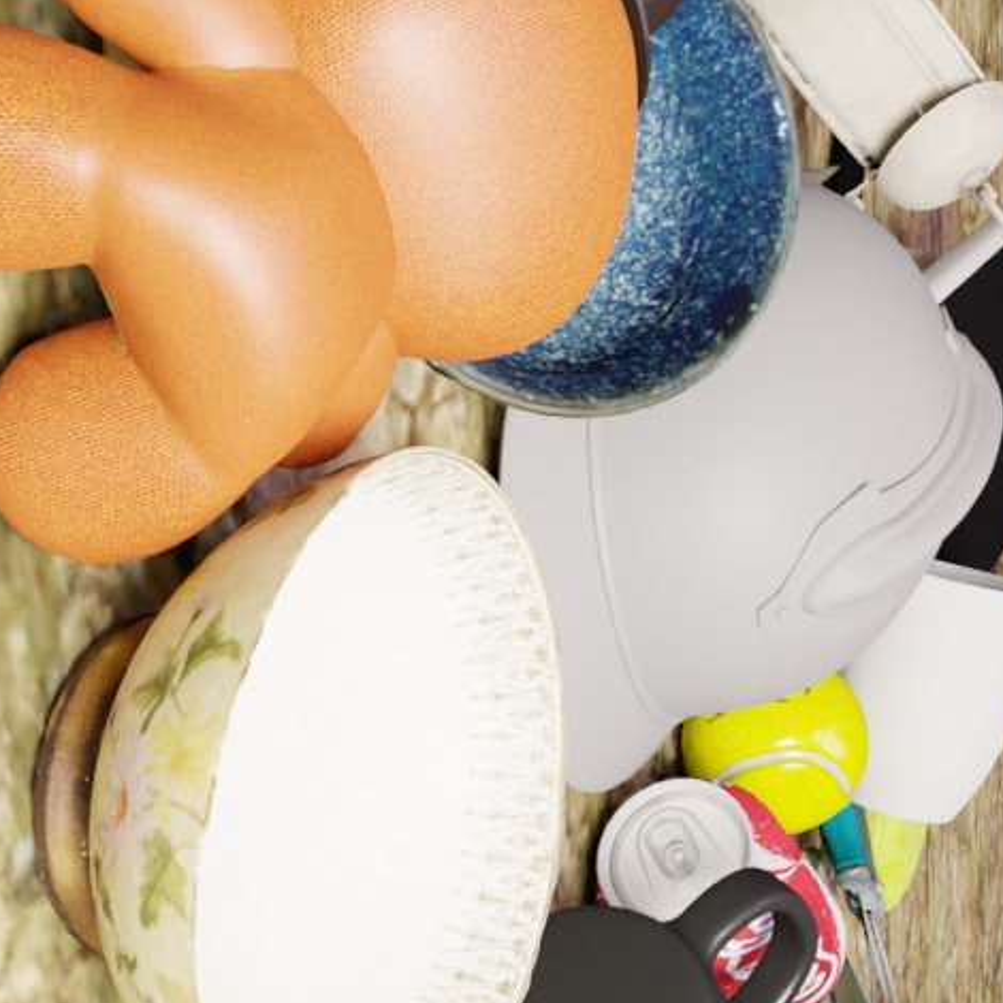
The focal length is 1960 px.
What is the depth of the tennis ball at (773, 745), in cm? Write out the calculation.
Endpoints: (685, 771), (864, 715)
Real size ≈ 6.6 cm
Size in pixels = √((864 - 685)² + (771 - 715)²) = 188 px
Distance = focal length · real size / size in pixels = 1960 · 6.6 / 188 = 68.8 cm
